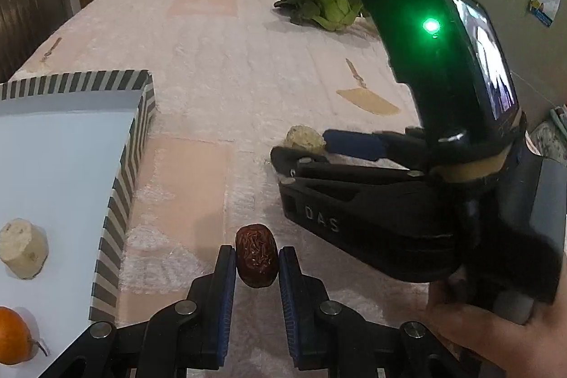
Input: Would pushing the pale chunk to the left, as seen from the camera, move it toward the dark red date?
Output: no
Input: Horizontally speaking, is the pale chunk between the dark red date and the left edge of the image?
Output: yes
